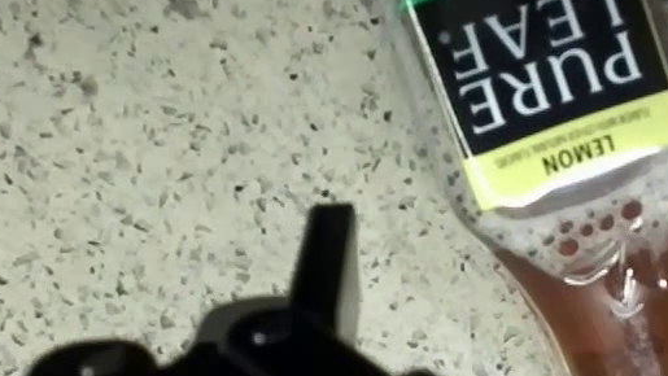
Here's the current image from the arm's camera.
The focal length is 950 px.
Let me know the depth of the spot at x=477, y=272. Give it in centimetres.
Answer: about 26.4cm
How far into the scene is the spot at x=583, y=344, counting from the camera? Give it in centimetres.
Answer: about 21.7cm
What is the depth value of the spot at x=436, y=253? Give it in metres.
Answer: about 0.264m
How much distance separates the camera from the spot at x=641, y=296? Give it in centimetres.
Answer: about 21.0cm
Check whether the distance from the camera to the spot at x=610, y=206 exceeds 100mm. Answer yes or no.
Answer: yes
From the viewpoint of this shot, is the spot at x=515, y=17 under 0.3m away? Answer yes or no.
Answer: yes
